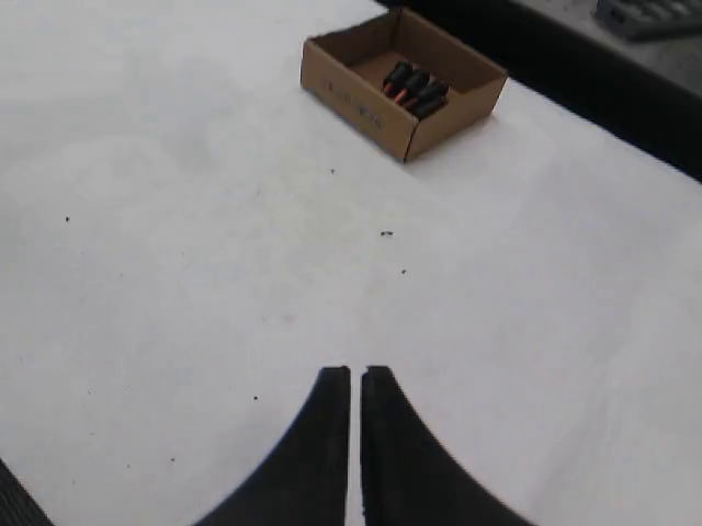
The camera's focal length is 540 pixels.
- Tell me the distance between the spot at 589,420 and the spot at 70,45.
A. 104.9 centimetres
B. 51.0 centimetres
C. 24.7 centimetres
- B
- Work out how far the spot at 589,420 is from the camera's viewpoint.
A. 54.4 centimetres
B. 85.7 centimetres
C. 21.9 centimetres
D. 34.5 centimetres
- D
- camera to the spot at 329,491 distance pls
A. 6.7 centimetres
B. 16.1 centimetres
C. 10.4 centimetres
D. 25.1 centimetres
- A
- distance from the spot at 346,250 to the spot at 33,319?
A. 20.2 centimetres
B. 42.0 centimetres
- A
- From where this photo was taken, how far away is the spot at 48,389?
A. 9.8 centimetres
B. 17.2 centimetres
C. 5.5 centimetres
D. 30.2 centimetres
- D
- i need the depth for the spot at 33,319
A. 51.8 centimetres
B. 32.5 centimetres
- B
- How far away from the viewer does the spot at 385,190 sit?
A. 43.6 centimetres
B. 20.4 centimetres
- A
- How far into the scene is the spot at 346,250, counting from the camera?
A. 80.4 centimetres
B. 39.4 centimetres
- B
